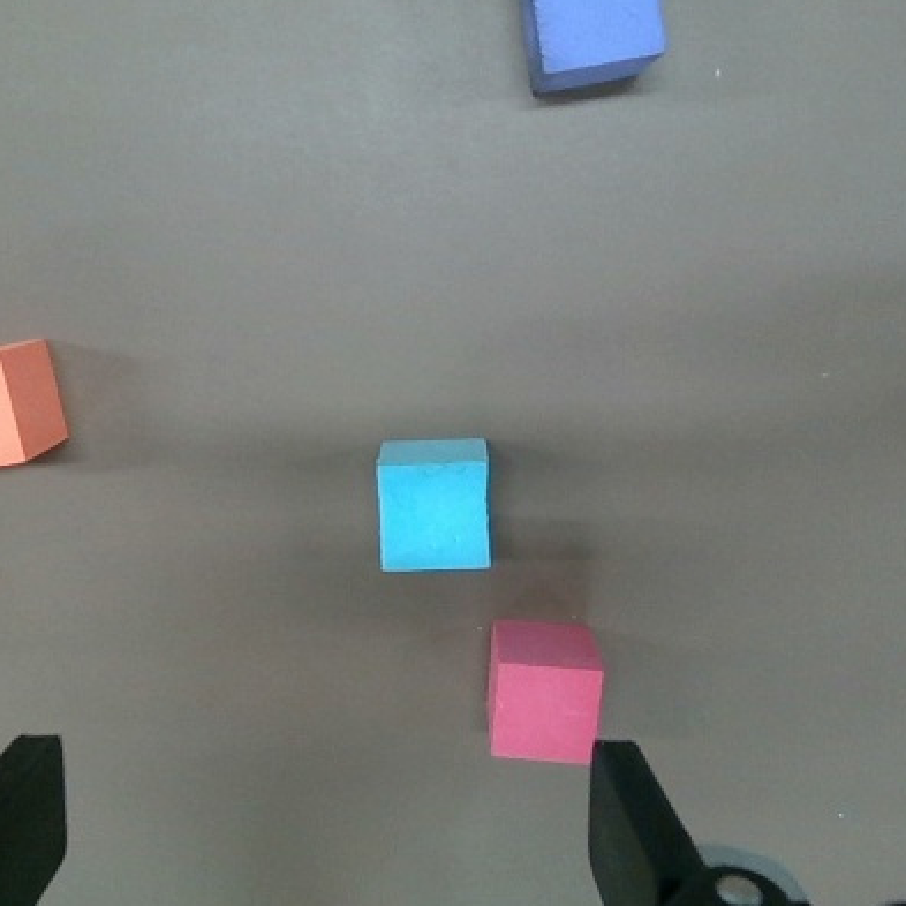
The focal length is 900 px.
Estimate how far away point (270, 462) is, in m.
0.541
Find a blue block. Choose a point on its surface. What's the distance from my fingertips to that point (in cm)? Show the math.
Where the fingertips would meet: pixel (331, 760), depth ≈ 16.4 cm
Blue block: pixel (429, 480), depth ≈ 47.3 cm
Forward = object depth - fingertip depth = 47.3 - 16.4 = 30.9 cm
Right of the fingertips ≈ 3.3 cm
Down from the fingertips ≈ -3.2 cm
Distance = sqrt(forward^2 + right^2 + down^2) = sqrt(30.9^2 + 3.3^2 + (-3.2)^2) = 31.2 cm
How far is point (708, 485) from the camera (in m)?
0.527
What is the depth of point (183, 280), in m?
0.521
